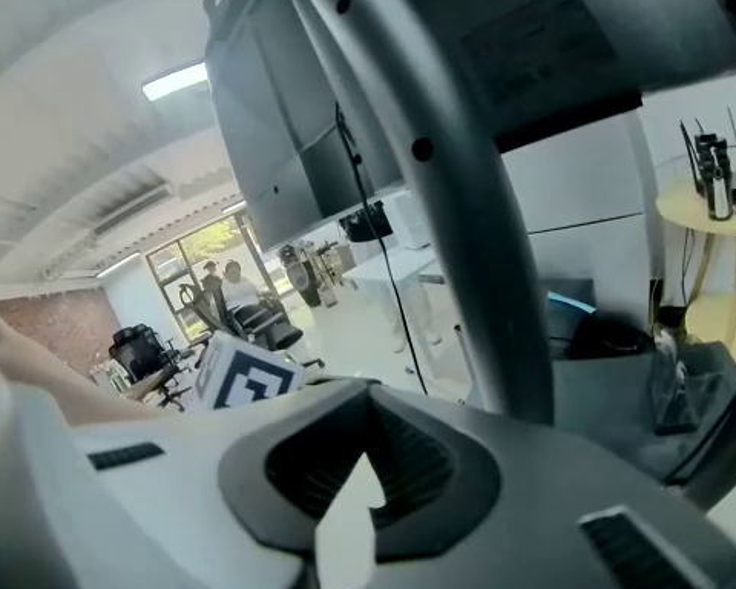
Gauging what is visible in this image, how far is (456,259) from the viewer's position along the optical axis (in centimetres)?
11.0

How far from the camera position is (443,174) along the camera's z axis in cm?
8.9

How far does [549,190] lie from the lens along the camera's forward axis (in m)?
0.673

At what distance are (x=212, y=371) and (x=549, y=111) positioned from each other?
0.317 m

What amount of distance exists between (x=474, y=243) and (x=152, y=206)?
4229mm

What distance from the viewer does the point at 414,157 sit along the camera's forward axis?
0.302 feet

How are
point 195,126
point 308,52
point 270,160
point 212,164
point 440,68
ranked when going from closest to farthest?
point 440,68 < point 308,52 < point 270,160 < point 195,126 < point 212,164

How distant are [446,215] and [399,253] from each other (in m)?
1.032

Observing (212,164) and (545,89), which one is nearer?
(545,89)

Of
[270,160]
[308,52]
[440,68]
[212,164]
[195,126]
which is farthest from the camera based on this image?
[212,164]

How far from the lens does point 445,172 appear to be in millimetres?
89

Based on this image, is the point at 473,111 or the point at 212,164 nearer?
the point at 473,111

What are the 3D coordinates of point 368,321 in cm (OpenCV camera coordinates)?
(0.8, 29.0, 250.0)

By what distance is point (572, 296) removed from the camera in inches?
26.46

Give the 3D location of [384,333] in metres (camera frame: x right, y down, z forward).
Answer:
(0.147, 0.361, 2.137)

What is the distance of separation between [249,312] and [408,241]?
5.708 ft

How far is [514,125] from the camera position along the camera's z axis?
0.396 feet

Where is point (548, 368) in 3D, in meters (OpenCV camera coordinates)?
(0.113, 0.050, 0.126)

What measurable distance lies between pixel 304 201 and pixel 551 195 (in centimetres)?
88.7

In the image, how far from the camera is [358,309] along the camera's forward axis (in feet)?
9.675

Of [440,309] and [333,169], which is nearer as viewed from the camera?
[333,169]

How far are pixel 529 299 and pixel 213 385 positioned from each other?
22.6 centimetres

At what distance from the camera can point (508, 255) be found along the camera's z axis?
101 millimetres
